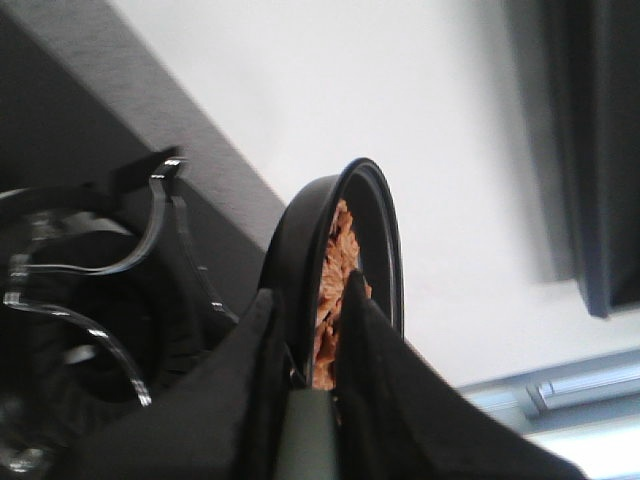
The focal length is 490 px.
- The spot at (x=6, y=369) is less than 30 centimetres from camera, true? Return a boolean.
- True
- Is distance camera to the spot at (x=226, y=400) smaller than 10 centimetres? Return a boolean.
- True
- Tell me the distance between the camera and the spot at (x=357, y=392).
- Around 9 centimetres.
- Could you tell me how far apart the spot at (x=357, y=392) and the spot at (x=43, y=151) really are?
- Straight line: 28 centimetres.
- Next, the distance between the spot at (x=221, y=41) and the spot at (x=237, y=29).
- Close to 2 centimetres.
